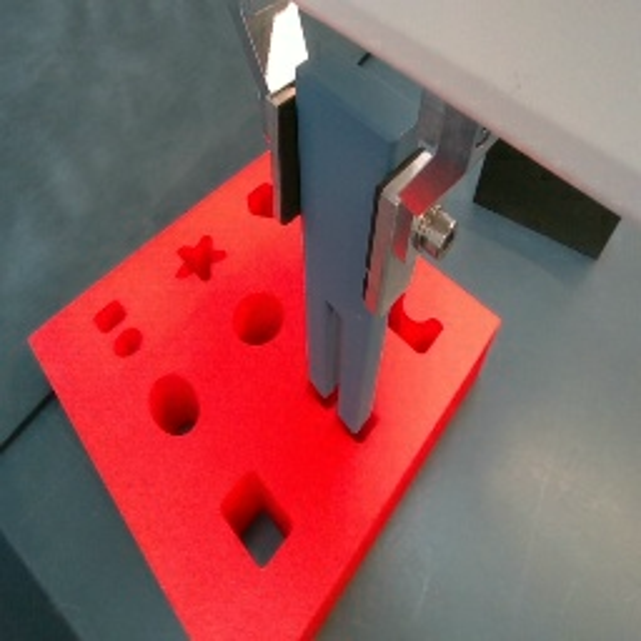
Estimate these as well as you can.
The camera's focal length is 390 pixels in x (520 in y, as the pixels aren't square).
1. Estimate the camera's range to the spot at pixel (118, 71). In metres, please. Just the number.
0.341
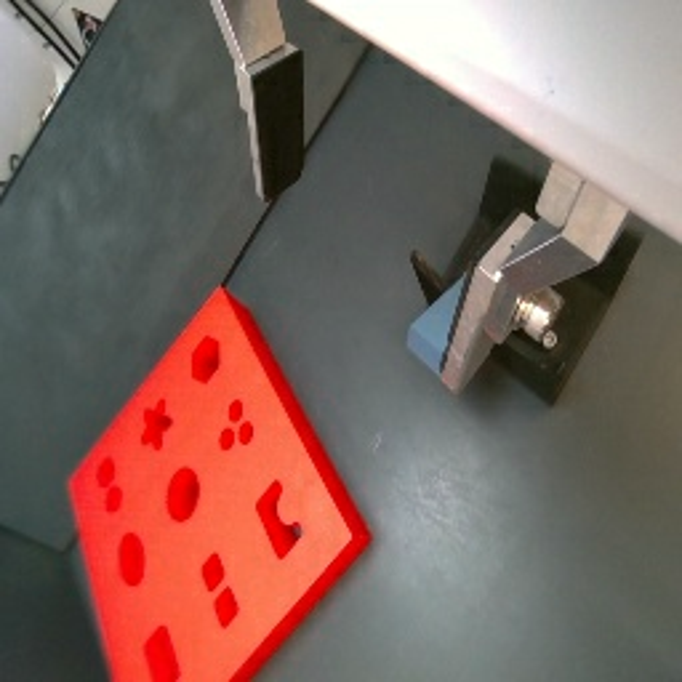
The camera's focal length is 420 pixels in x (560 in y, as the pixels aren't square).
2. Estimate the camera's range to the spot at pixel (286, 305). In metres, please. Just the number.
0.444
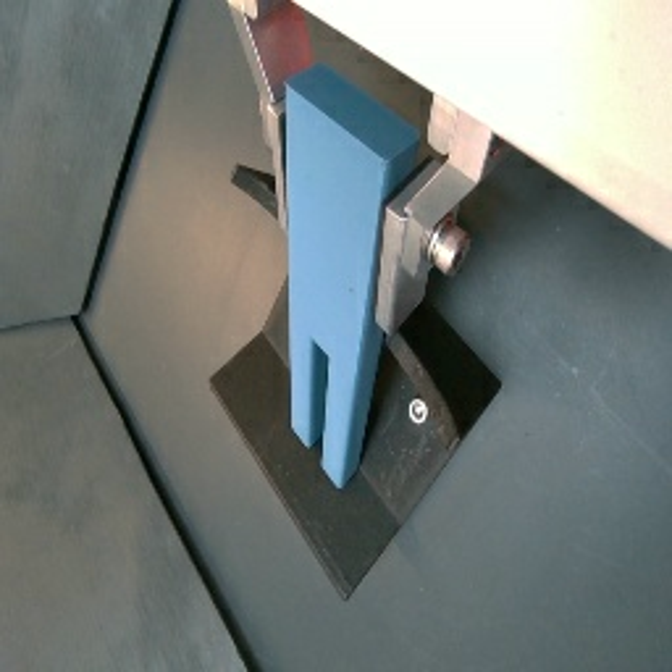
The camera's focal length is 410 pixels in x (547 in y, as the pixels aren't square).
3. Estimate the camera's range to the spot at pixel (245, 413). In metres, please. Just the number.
0.236
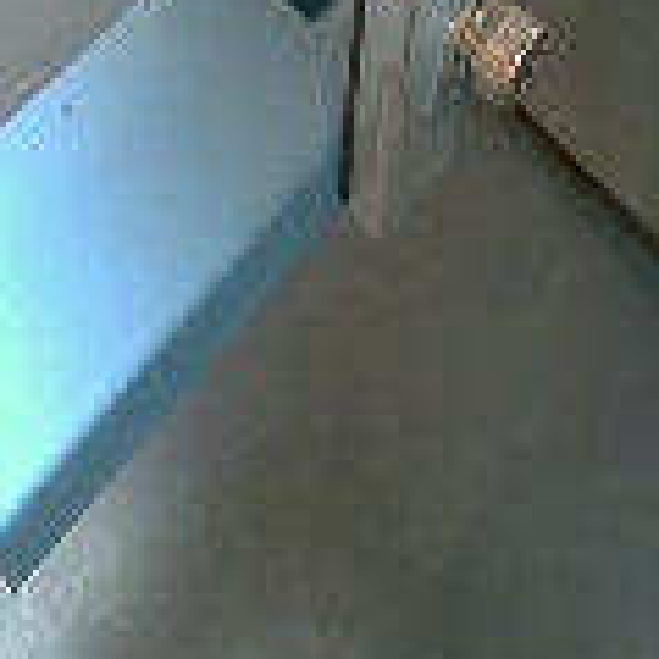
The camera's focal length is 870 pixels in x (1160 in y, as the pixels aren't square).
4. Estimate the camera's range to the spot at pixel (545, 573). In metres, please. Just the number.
0.226
